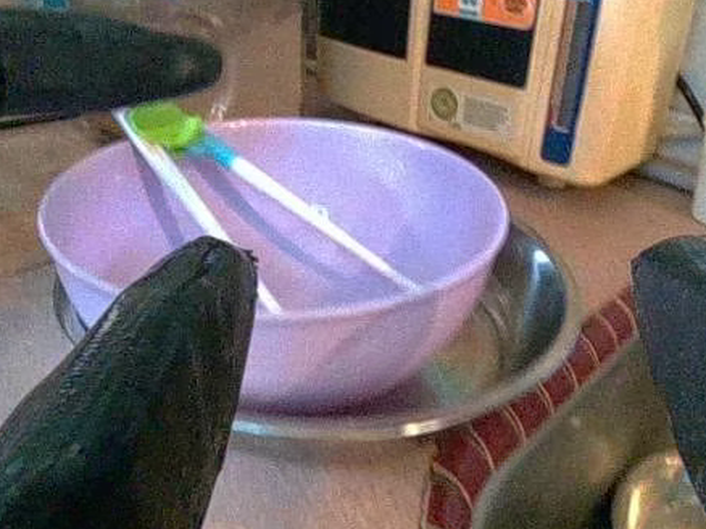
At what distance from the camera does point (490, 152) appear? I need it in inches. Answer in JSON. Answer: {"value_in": 14.7}
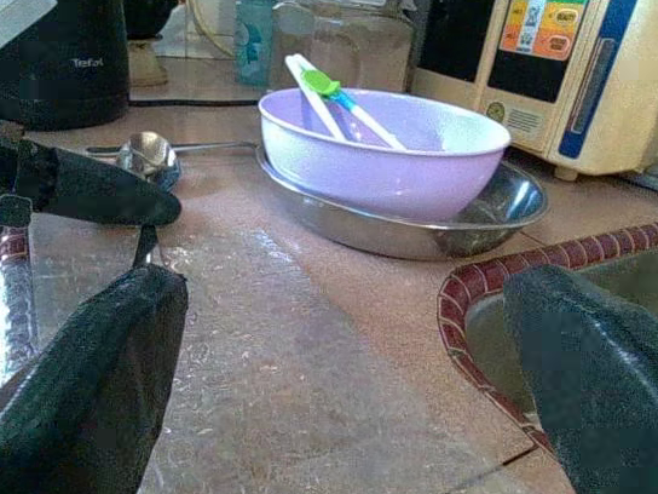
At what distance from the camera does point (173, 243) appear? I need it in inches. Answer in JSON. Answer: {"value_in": 9.9}
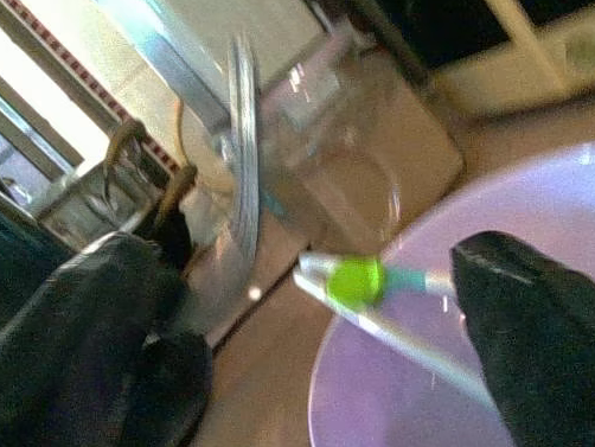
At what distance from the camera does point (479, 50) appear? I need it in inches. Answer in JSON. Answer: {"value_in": 12.7}
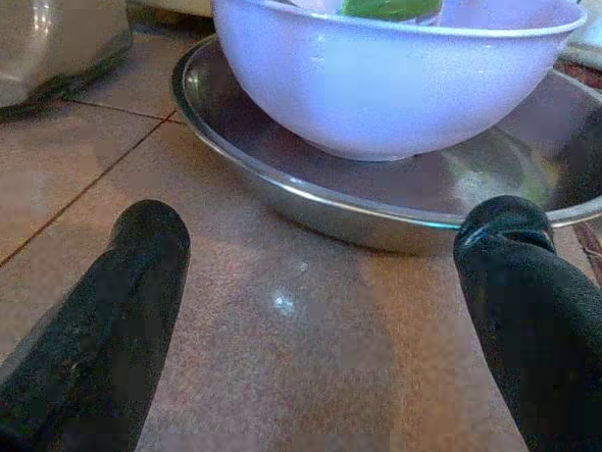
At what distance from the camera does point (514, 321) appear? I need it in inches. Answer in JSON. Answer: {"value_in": 3.0}
